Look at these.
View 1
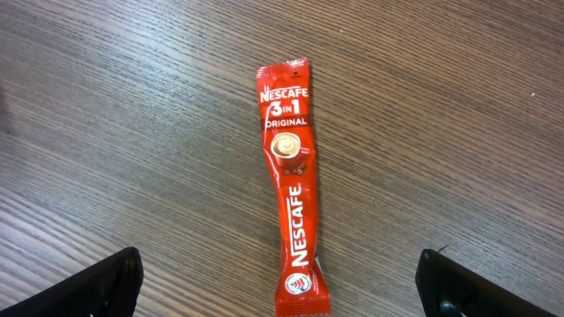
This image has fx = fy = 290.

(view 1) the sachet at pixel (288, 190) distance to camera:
171 mm
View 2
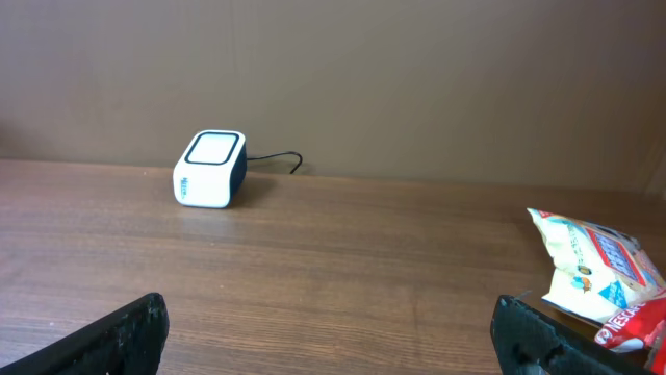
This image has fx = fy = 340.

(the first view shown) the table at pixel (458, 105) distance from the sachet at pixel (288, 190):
119 mm
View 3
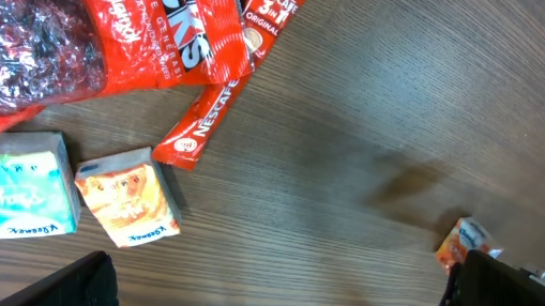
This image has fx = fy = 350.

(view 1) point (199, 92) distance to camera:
187 mm
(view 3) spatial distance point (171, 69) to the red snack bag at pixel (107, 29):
36 mm
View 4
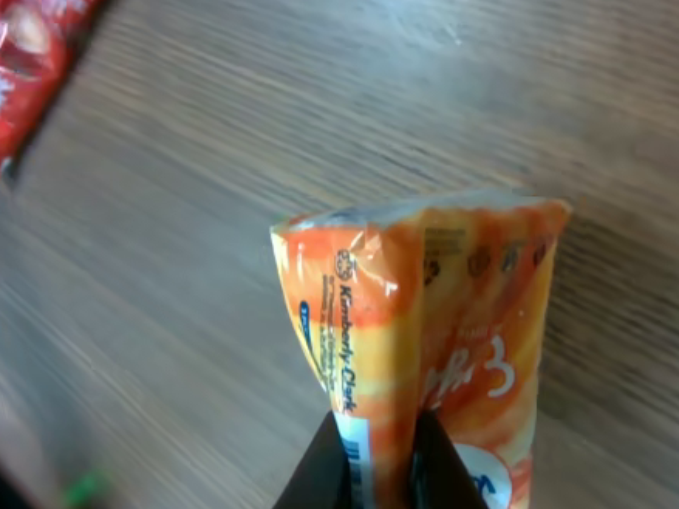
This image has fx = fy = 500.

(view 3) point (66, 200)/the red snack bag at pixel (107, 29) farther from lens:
point (66, 200)
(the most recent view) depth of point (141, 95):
187 mm
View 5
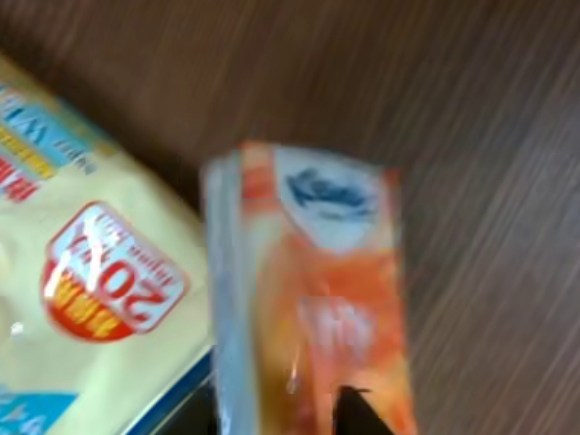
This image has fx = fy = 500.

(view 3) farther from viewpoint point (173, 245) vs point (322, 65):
point (173, 245)
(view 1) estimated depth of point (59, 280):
196 mm
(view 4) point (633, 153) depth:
99 mm
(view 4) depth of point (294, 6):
137 mm
